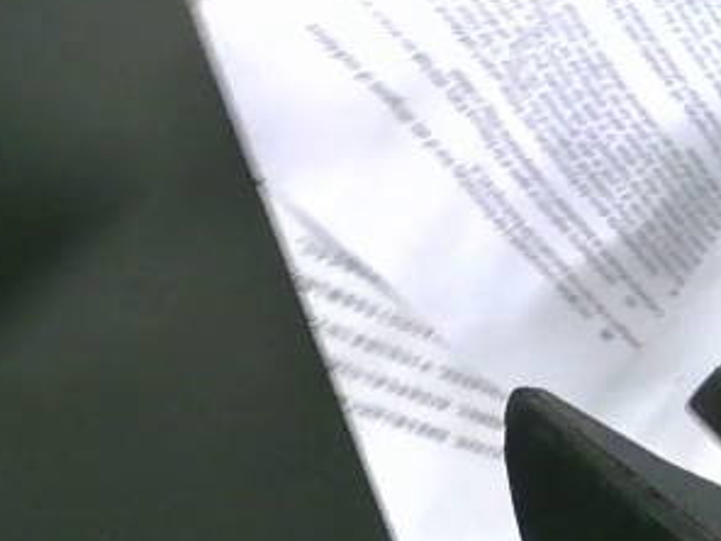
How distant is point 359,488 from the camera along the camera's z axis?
0.271 metres

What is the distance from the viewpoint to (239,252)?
233 mm

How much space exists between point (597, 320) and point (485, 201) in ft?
0.209

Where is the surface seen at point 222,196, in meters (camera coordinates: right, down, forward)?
(-0.033, -0.018, 0.228)

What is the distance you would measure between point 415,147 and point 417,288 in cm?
3.9

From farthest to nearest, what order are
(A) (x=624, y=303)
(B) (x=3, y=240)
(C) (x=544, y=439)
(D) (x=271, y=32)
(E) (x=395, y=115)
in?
1. (A) (x=624, y=303)
2. (E) (x=395, y=115)
3. (D) (x=271, y=32)
4. (B) (x=3, y=240)
5. (C) (x=544, y=439)

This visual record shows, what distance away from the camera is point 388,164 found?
0.825ft

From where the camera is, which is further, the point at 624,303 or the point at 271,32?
the point at 624,303

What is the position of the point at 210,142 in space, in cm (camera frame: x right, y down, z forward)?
(-3.5, -3.0, 22.3)

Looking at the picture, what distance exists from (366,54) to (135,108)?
0.205 feet

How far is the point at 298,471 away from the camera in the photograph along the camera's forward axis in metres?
0.258

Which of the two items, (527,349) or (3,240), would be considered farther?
(527,349)

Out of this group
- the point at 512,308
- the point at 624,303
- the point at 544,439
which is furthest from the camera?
the point at 624,303

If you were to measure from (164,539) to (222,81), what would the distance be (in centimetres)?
11.6

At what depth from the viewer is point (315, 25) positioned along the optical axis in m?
0.232

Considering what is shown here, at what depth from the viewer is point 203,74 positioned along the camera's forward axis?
218 millimetres

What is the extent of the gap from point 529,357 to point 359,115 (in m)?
0.098

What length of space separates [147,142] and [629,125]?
0.153 meters

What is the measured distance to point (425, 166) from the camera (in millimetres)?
258

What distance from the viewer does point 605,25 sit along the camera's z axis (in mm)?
281

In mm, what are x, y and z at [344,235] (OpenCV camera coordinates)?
(-5, -9, 250)

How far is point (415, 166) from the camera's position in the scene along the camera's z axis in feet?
0.841

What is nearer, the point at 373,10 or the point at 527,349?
the point at 373,10
